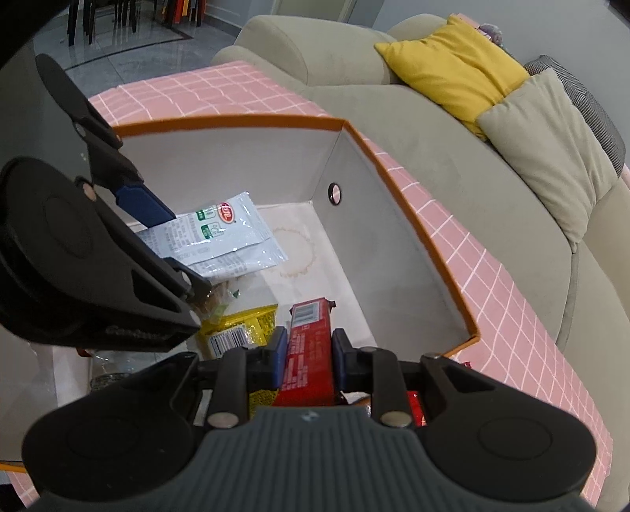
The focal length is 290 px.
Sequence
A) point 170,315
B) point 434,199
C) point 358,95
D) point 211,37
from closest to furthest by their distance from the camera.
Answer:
point 170,315 < point 434,199 < point 358,95 < point 211,37

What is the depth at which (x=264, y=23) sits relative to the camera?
0.553 meters

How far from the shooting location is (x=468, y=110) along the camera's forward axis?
2.041 ft

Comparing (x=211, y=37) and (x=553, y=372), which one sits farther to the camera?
(x=211, y=37)

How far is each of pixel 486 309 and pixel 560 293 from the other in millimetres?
309

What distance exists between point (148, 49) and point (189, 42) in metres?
0.292

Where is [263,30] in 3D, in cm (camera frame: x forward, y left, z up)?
(55.7, 12.3, 59.5)

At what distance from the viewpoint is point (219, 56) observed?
23.29 inches

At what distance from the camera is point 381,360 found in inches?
3.54

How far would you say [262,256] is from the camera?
0.613ft

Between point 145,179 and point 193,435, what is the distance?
0.753ft

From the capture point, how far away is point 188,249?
17.0 centimetres

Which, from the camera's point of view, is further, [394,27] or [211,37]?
[211,37]

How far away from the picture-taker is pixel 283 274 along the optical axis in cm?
27.4

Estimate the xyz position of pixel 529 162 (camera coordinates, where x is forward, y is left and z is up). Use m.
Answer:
(0.565, -0.552, 0.265)

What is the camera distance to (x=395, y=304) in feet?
0.753

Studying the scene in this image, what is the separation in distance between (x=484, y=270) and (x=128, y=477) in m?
0.448

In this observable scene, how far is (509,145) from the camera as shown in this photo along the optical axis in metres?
0.583

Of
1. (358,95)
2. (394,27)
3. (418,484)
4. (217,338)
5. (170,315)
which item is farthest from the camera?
(394,27)

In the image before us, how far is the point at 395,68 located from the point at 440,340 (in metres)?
0.827

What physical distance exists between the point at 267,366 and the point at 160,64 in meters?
1.808

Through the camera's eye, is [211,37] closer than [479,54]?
No

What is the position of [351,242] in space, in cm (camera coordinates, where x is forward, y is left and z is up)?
(27.4, -3.7, 2.3)
